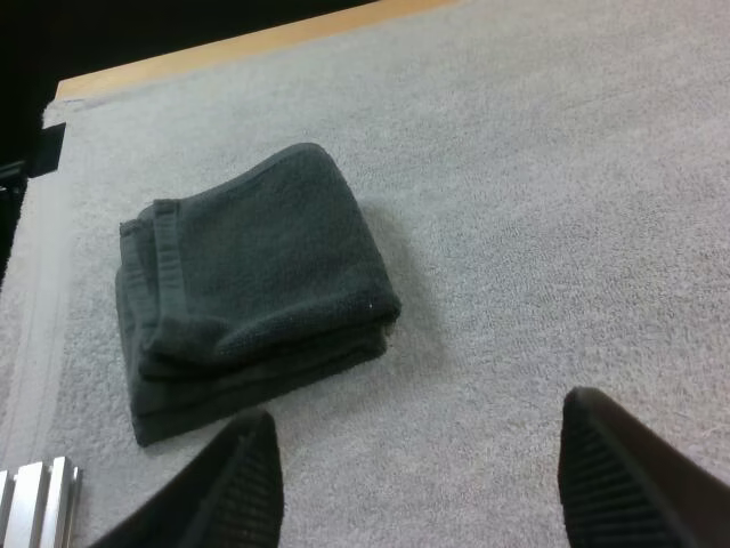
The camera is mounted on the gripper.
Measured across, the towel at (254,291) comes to 13.6 centimeters.
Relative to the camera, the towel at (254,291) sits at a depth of 34.1 centimeters.
